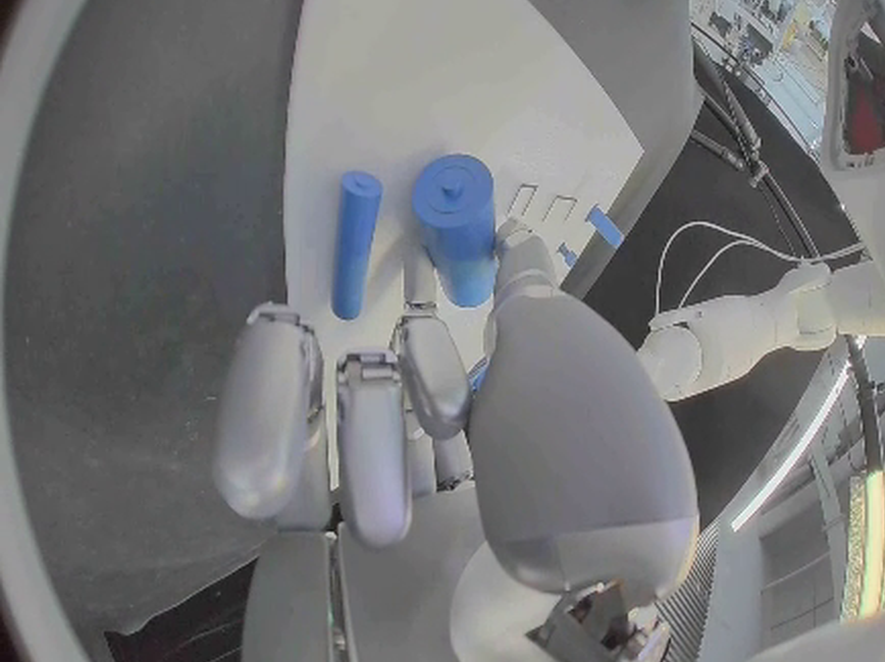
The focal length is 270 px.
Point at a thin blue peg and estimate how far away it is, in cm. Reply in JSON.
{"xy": [357, 241], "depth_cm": 8.6}
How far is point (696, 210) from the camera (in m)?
0.557
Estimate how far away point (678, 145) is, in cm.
46.9
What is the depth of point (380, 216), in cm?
10.5
